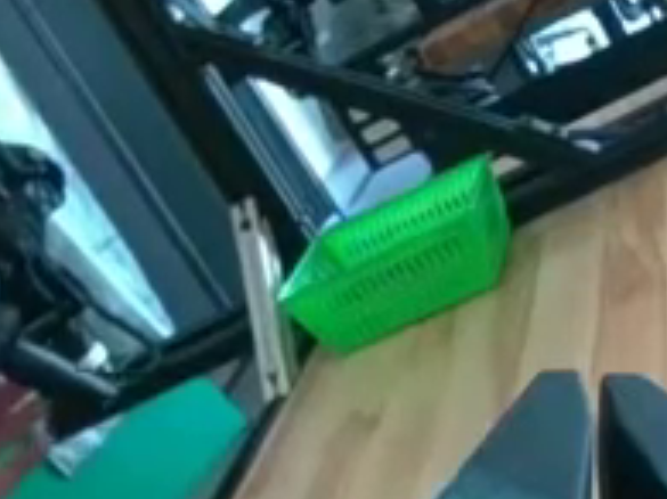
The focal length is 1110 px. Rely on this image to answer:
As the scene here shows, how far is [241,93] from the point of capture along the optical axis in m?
0.833

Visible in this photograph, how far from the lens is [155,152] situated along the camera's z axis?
290.7 cm

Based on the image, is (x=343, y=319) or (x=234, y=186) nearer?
(x=343, y=319)

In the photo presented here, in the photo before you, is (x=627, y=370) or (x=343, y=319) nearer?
(x=627, y=370)

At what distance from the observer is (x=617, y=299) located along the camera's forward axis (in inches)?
23.32

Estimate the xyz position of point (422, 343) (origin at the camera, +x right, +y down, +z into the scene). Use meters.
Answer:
(0.057, 0.058, 0.700)

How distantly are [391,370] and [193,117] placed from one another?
23.2 centimetres

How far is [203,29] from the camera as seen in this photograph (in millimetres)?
784

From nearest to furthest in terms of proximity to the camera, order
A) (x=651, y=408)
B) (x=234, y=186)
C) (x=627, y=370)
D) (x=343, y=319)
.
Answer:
(x=651, y=408) < (x=627, y=370) < (x=343, y=319) < (x=234, y=186)

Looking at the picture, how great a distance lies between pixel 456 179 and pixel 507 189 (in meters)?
0.050

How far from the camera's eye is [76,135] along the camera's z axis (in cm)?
279.2

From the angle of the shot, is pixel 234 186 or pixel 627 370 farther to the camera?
pixel 234 186

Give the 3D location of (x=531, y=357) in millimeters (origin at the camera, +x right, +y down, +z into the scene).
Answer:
(107, 57, 590)

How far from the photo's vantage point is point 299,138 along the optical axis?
2.927 feet

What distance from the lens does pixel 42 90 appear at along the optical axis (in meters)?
2.770

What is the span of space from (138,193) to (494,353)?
7.554 feet

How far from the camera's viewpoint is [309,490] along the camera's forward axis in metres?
0.611

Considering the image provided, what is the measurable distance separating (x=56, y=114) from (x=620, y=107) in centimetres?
214.1

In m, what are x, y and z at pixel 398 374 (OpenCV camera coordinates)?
(0.042, 0.076, 0.683)

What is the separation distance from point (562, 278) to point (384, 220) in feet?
0.490

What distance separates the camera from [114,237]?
108.51 inches

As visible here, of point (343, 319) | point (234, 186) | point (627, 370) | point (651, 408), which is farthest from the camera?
point (234, 186)

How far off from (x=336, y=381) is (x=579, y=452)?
65.2 cm
